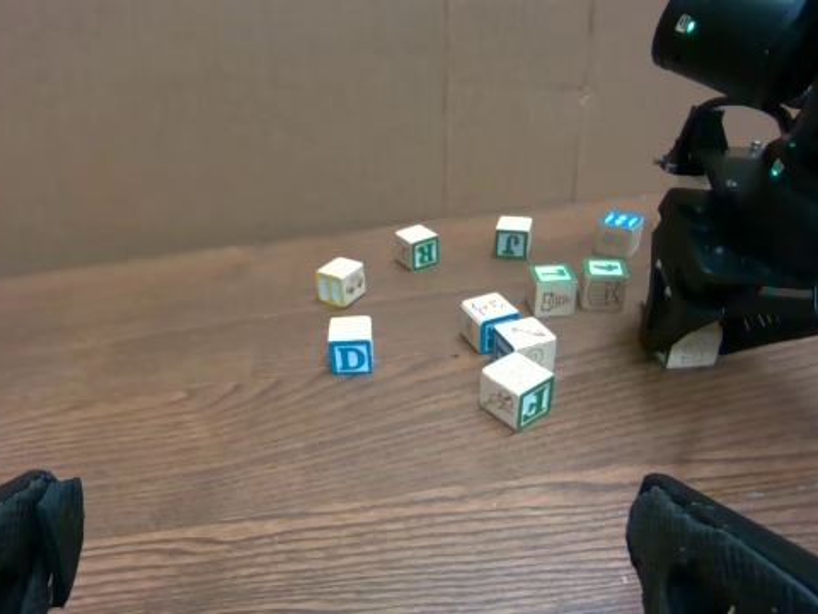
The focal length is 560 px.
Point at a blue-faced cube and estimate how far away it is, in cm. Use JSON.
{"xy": [350, 330], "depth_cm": 38.6}
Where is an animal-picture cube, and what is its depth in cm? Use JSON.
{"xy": [418, 239], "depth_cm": 50.9}
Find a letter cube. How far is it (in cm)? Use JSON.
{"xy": [515, 381], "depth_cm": 32.5}
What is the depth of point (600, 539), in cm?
26.0
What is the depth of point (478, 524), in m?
0.276
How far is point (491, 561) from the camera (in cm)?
25.7
